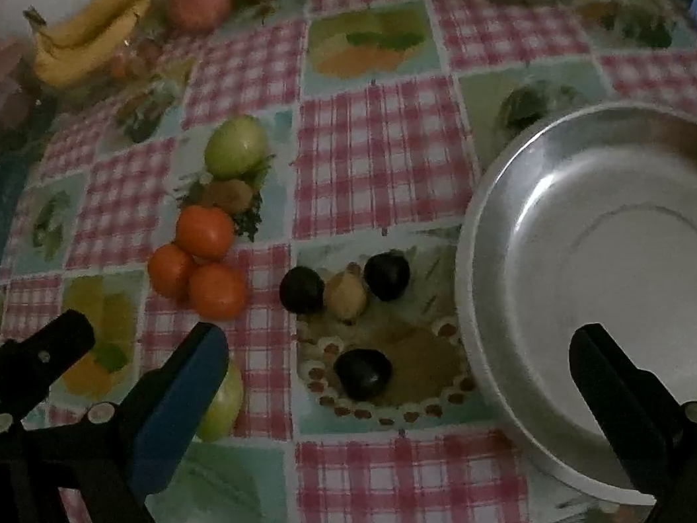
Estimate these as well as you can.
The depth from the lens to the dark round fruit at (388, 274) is 0.214 m.
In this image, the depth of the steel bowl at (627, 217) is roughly 0.222 m.
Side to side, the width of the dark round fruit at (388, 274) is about 0.024 m.
